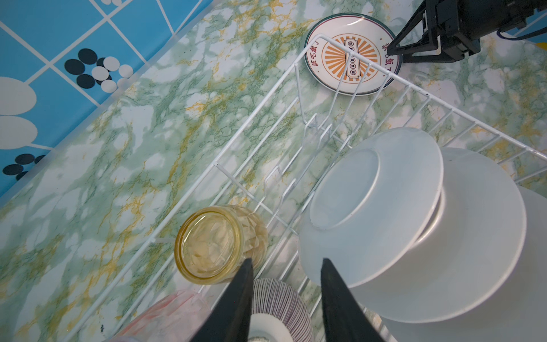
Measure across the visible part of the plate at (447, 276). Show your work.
True size: about 13.6 cm
Edges: (404, 321), (503, 169)
Apparent size = sqrt((503 - 404)^2 + (321 - 169)^2) = 181 px
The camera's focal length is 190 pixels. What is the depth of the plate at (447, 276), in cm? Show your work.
Distance = focal length * true size / apparent size = 190 * 13.6 / 181 = 14.3 cm
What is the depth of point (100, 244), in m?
0.282
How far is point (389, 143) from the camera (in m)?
0.187
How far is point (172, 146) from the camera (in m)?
0.326
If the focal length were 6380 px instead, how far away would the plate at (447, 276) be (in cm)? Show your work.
Distance = focal length * true size / apparent size = 6380 * 13.6 / 181 = 479.4 cm
